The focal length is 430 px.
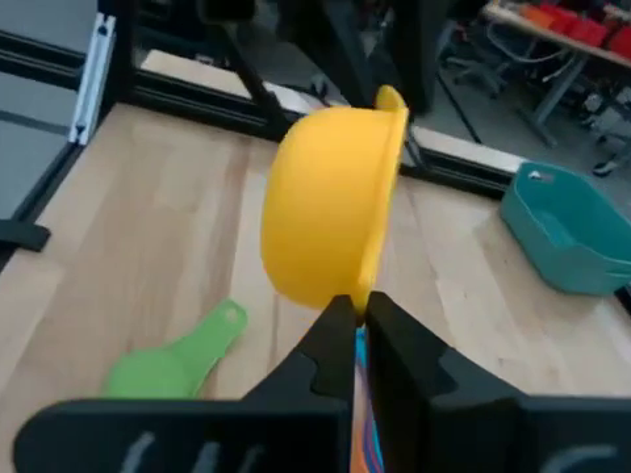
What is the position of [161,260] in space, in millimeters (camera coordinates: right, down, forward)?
(-143, 23, 390)

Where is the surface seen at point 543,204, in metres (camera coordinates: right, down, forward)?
(0.362, -0.051, 0.675)

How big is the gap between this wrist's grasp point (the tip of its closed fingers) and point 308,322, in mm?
289

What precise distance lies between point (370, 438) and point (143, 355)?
162mm

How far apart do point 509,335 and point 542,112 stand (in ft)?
11.77

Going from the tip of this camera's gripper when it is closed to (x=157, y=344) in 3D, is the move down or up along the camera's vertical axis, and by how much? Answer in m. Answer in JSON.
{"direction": "down", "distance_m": 0.066}

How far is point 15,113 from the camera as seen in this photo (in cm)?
170.9

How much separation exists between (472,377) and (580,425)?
1.17 inches

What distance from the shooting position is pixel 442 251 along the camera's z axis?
21.02 inches

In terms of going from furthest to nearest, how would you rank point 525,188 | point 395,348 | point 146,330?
1. point 525,188
2. point 146,330
3. point 395,348

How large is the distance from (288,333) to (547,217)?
0.50 metres

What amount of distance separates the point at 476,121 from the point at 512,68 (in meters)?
0.84

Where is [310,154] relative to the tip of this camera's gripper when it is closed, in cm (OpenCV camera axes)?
(-1.1, -4.1, 0.5)

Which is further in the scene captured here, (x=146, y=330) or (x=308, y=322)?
(x=308, y=322)

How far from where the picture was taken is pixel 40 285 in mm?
334

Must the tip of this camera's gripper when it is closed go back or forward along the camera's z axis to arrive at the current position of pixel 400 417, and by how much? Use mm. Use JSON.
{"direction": "back", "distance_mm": 41}

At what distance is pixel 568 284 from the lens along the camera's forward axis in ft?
1.76

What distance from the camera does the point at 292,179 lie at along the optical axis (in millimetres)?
112

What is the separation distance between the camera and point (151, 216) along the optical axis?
42.5 centimetres

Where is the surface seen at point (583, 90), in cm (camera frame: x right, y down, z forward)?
(236.0, -129.4, 374.2)

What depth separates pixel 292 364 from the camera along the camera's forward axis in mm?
68

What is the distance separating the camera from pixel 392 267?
483 millimetres

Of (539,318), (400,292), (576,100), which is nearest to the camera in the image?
(400,292)

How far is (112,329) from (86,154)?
0.749ft

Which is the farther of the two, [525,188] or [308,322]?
[525,188]

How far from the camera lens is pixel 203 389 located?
31.6 cm
